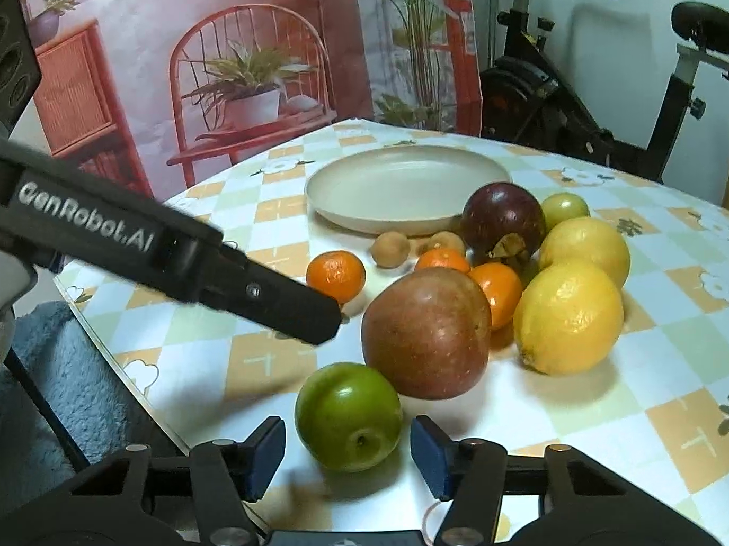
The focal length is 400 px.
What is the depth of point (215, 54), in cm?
72.7
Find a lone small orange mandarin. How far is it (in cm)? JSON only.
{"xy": [336, 275], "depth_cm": 23.5}
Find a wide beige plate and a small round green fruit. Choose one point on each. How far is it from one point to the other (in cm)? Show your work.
Wide beige plate: at (404, 193), depth: about 35.9 cm
Small round green fruit: at (348, 416), depth: about 14.5 cm
Difference in the image plane: about 16.9 cm
Depth difference = 35.9 - 14.5 = 21.4 cm
Straight-line distance = sqrt(difference in the image plane^2 + depth difference^2) = sqrt(16.9^2 + 21.4^2) = 27.3 cm
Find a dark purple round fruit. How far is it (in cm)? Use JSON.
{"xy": [502, 217], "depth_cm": 22.5}
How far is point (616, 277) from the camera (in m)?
0.19
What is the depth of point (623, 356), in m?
0.18
